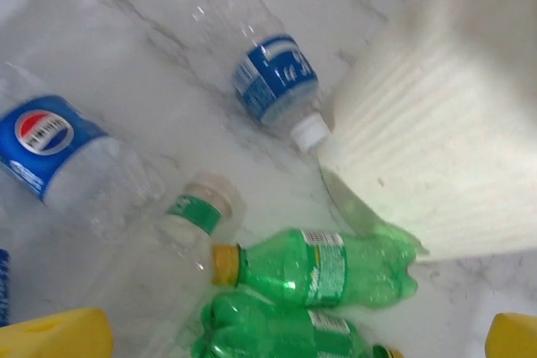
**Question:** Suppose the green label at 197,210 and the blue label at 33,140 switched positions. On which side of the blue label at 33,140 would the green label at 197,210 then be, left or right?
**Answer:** left

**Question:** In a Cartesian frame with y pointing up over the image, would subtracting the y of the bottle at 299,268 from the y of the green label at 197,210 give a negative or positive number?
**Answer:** positive

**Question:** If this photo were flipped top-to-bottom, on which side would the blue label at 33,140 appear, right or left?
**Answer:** left

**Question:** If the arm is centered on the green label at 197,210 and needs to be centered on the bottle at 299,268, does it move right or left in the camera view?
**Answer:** right

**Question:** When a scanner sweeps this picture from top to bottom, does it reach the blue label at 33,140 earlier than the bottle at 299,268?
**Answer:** yes

